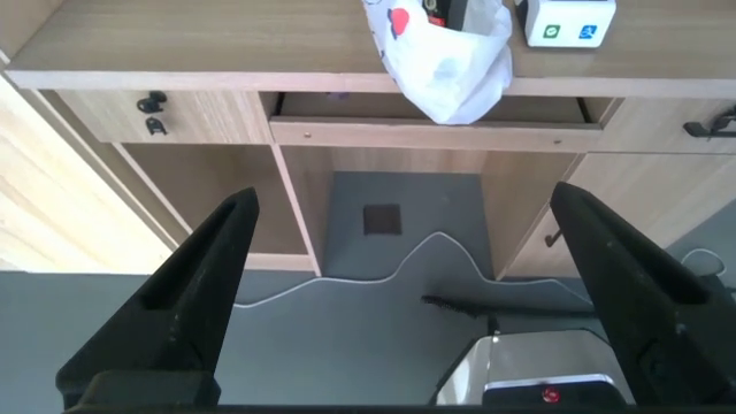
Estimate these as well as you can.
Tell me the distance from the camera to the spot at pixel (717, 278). About 45 in.
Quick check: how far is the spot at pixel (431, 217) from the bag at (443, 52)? About 35 in.
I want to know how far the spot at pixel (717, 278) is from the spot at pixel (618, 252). About 56 in.
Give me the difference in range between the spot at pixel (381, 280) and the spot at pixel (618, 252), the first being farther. About 41 in.
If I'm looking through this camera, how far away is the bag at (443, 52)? About 16 in.
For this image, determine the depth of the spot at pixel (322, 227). About 45 in.
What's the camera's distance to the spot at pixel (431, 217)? About 49 in.
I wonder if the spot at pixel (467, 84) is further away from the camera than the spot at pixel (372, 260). No.
